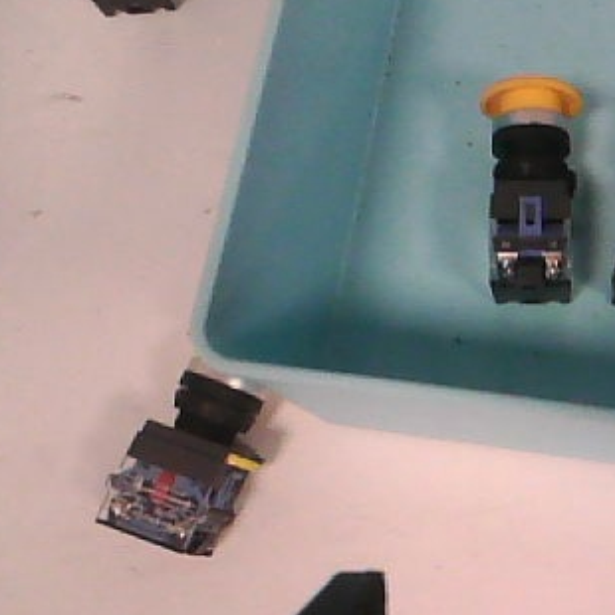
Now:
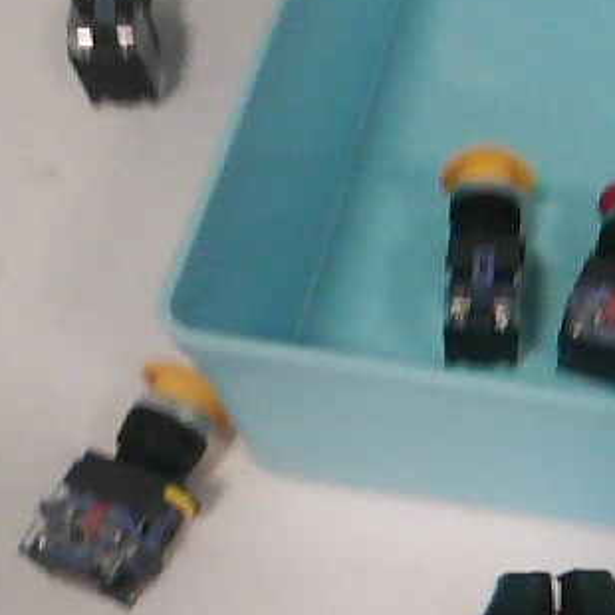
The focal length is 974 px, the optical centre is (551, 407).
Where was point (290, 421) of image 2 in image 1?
[338, 405]
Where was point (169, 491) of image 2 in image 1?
[231, 458]
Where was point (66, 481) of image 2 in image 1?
[130, 453]
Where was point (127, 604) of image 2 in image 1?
[206, 554]
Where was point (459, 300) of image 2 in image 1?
[505, 254]
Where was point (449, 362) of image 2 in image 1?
[499, 306]
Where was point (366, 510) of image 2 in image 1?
[423, 459]
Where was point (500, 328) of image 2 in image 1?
[551, 278]
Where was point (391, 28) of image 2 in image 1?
out of view
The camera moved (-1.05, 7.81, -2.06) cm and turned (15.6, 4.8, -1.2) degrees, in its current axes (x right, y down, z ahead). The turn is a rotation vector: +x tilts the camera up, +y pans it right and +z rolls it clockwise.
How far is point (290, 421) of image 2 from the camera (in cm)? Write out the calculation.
In image 1: (338, 405)
Lens distortion: small
Corrected for the turn = (338, 405) rotated by (-15.6, -4.8, 1.2) degrees = (238, 674)
Disparity in y = 674 - 421 = 253 px
Pixels from centre = 674 - 407 = 267 px
Depth = (focal length * move down - pixels from centre * move ahead) / disparity = (974 * 7.81 - 267 * (-2.06)) / 253 = (7606.94 - (-550.02)) / 253 = 8156.96 / 253 = 32.2 cm
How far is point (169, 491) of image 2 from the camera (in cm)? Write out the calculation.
In image 1: (231, 458)
Lens distortion: small
Corrected for the turn = (231, 458) rotated by (-15.6, -4.8, 1.2) degrees = (113, 733)
Disparity in y = 733 - 491 = 242 px
Pixels from centre = 733 - 407 = 326 px
Depth = (focal length * move down - pixels from centre * move ahead) / disparity = (974 * 7.81 - 326 * (-2.06)) / 242 = (7606.94 - (-671.56)) / 242 = 8278.5 / 242 = 34.2 cm
